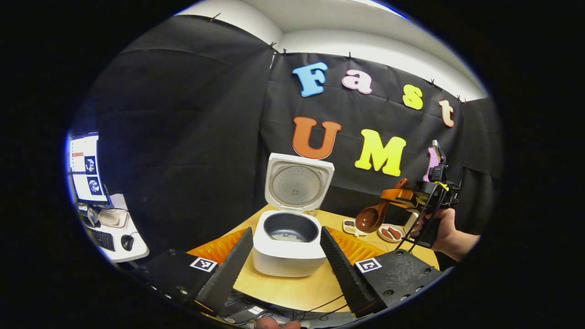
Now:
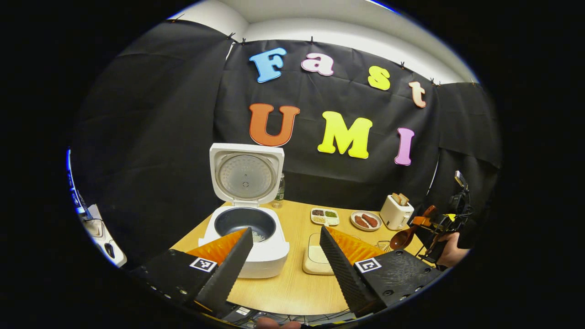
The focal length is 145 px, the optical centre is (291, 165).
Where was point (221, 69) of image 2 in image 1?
[266, 79]
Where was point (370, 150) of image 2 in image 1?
[402, 168]
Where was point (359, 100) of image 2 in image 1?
[395, 119]
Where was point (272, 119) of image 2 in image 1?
[314, 133]
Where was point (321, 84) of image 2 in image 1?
[361, 102]
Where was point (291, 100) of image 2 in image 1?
[333, 116]
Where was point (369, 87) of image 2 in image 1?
[404, 106]
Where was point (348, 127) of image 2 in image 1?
[384, 145]
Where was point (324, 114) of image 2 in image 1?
[363, 132]
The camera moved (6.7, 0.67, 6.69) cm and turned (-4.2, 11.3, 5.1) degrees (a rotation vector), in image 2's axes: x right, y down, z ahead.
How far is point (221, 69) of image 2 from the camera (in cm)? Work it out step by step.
In image 1: (266, 79)
Lens distortion: too large to triangulate
Estimated depth ≈ 69.5 cm
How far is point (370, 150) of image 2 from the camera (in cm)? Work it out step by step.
In image 1: (402, 168)
Lens distortion: too large to triangulate
Estimated depth ≈ 79.6 cm
